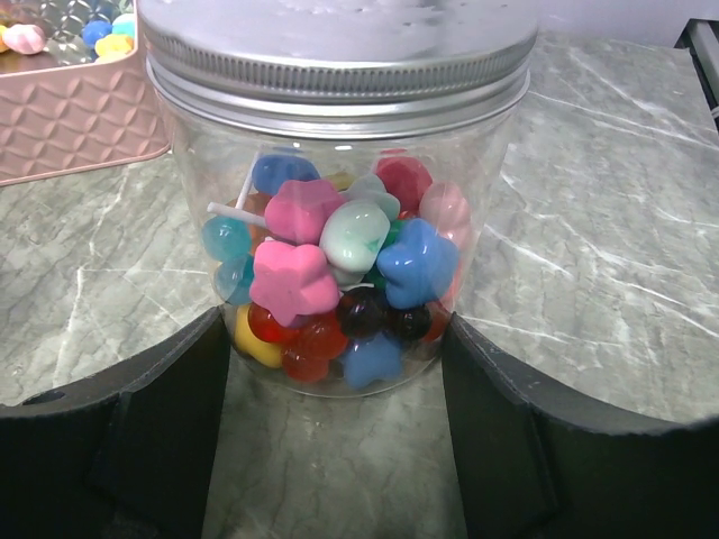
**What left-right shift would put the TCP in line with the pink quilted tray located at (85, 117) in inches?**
Left by 4.8in.

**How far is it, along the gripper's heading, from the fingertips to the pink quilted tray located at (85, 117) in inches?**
3.9in.

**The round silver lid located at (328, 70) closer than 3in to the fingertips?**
No.

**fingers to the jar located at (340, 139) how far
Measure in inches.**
3.4in.

